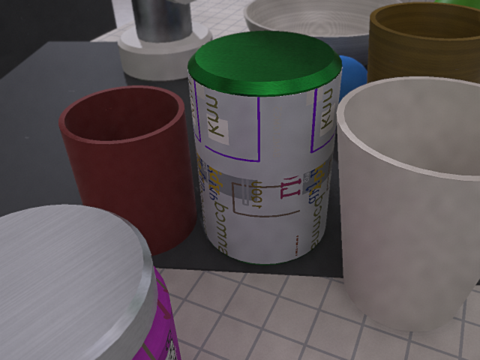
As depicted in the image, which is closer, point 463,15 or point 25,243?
point 25,243

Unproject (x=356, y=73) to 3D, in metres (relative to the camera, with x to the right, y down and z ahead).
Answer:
(0.087, -0.079, 0.340)

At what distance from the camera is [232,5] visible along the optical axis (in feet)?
2.24

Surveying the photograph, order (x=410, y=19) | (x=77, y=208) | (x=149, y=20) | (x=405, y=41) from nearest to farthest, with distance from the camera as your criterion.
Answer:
(x=77, y=208) → (x=405, y=41) → (x=410, y=19) → (x=149, y=20)

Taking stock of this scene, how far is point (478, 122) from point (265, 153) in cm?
10.0

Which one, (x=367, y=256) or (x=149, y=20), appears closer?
(x=367, y=256)

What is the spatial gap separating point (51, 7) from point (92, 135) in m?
0.69

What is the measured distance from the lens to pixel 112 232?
0.13 m

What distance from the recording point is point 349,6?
52.1 centimetres

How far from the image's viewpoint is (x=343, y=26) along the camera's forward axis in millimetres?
523

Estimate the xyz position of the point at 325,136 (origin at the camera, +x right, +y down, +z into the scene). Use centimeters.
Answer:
(4.0, -2.0, 21.6)

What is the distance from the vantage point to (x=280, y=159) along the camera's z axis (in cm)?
20.9

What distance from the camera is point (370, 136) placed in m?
0.22

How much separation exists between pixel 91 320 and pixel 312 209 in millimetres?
151

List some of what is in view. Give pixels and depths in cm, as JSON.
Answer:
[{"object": "can", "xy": [265, 142], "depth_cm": 20.3}, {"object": "cup", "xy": [406, 206], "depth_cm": 16.6}]

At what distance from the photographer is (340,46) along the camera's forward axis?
400 mm

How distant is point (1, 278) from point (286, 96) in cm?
12.5

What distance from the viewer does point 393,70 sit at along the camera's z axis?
0.24m
